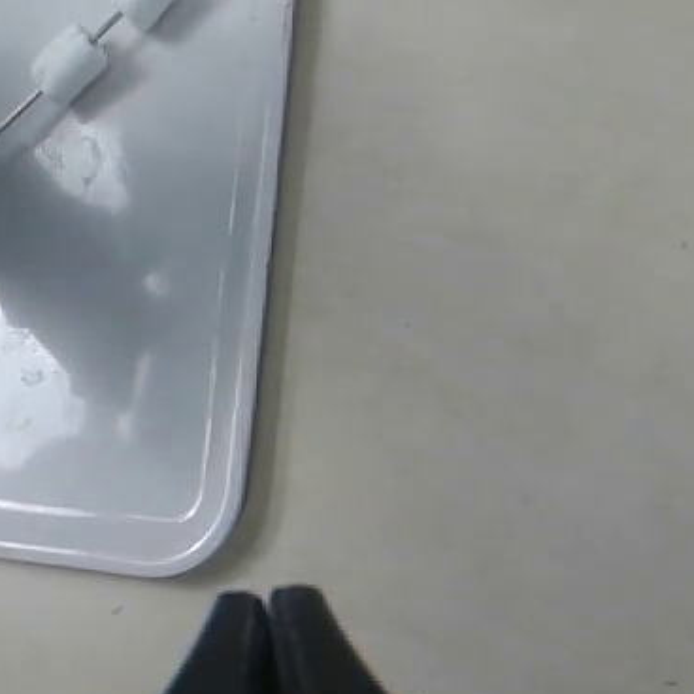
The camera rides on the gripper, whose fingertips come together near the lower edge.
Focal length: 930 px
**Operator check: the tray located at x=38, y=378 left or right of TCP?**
left

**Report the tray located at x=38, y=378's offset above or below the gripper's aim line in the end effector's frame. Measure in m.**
0.038 meters down

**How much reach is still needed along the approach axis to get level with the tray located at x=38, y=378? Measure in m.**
0.233 meters

